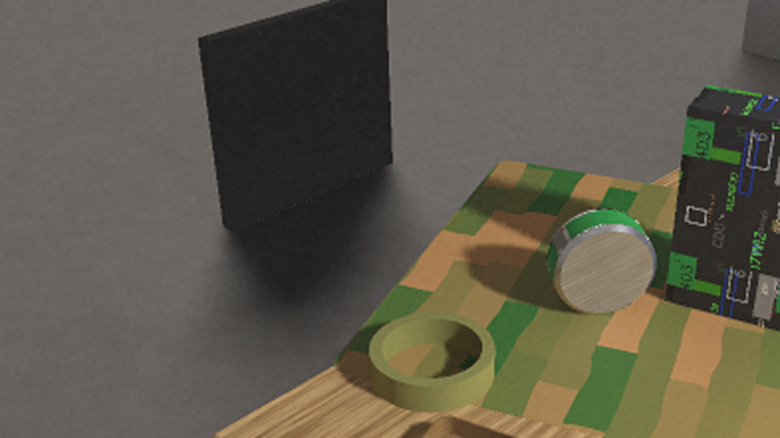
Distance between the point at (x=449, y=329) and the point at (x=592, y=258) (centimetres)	12.7
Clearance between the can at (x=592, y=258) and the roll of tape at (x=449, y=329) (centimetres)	7.5
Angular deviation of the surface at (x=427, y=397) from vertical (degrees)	0
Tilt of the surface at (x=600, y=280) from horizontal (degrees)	90
